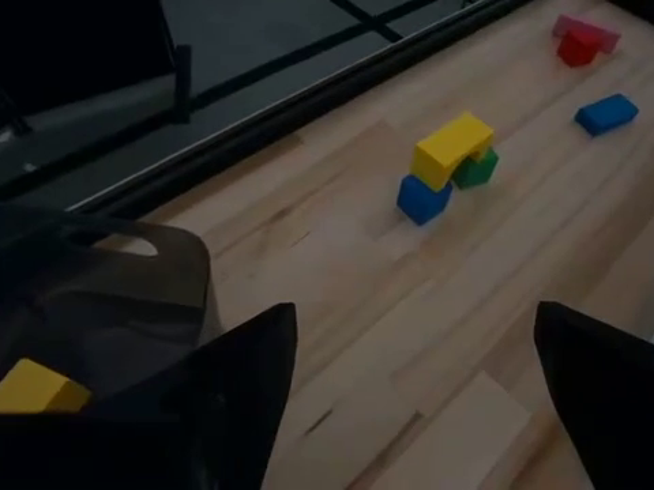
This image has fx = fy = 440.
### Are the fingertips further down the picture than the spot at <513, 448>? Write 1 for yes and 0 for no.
0.

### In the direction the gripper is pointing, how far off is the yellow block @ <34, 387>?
Approx. 8.8 centimeters.

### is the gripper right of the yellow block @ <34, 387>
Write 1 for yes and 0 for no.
1

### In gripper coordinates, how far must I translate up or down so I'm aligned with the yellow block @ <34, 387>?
8.7 centimeters down.

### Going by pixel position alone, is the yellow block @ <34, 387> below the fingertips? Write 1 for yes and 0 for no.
1.

